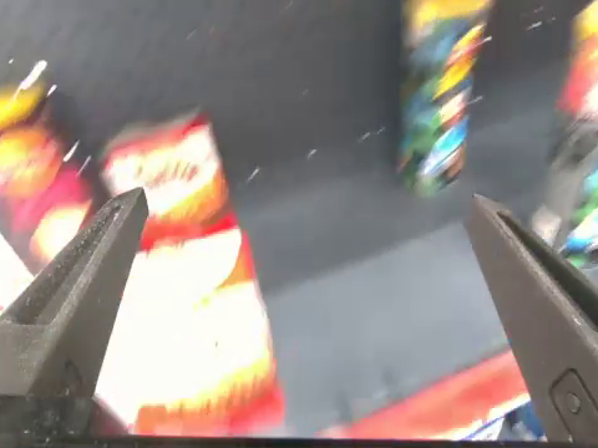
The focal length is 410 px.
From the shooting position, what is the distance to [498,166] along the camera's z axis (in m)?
0.521

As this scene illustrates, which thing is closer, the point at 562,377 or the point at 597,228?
the point at 562,377

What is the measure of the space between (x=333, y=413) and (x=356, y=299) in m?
0.108

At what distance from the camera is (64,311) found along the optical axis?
0.075m

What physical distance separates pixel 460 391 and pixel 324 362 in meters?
0.100

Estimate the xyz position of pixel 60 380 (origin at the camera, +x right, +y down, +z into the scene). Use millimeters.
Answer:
(-43, 28, 70)

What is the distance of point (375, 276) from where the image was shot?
0.388 m

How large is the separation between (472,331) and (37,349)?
328 mm

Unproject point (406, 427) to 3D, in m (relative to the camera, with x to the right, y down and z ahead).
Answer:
(0.077, 0.145, 0.294)

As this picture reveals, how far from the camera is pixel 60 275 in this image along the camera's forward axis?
0.084m

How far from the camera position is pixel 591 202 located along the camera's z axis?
0.350 m

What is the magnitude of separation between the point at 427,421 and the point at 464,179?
30.1 centimetres

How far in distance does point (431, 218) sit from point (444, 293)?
0.352 feet

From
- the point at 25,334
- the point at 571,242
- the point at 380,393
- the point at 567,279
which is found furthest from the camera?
the point at 571,242

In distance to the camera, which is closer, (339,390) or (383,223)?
(339,390)

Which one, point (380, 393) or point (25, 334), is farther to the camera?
point (380, 393)

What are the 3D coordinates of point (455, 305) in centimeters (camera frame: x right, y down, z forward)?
(13.2, 6.9, 35.4)

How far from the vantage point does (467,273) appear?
0.382 meters

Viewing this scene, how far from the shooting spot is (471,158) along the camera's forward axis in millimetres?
540

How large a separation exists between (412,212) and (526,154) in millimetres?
195

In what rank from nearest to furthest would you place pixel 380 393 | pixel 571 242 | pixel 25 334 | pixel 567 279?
pixel 25 334 → pixel 567 279 → pixel 380 393 → pixel 571 242

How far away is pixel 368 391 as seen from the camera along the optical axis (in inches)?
11.86

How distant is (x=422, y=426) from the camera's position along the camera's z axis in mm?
299
